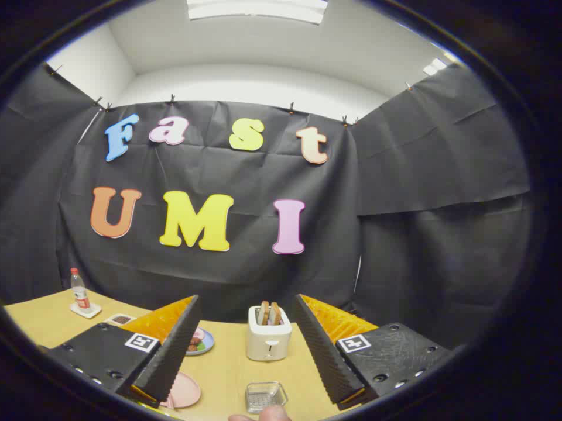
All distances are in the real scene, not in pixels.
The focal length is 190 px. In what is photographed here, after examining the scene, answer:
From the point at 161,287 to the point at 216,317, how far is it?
1.017 ft

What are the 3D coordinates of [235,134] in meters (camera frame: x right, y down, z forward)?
(-0.239, -0.492, 0.952)

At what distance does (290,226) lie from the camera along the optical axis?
91.0 cm

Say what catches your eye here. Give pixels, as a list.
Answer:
- worktop (226, 374)
- pink plate (185, 390)

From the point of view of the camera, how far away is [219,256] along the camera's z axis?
802mm

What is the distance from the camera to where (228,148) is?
0.93 metres

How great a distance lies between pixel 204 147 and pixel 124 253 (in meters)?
0.76

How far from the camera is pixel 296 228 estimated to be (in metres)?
0.91

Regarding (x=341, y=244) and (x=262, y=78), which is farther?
(x=262, y=78)

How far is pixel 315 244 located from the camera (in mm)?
931

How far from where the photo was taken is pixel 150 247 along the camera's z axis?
71.0cm

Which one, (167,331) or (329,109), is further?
(329,109)

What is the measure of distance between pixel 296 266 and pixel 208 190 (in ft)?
1.98

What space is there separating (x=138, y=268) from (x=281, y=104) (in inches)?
55.03

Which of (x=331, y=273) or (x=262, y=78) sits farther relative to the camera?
(x=262, y=78)

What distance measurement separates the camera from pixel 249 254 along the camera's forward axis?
83.7cm

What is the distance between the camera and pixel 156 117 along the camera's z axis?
32.84 inches

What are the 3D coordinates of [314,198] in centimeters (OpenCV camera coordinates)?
(17.3, -7.0, 95.5)
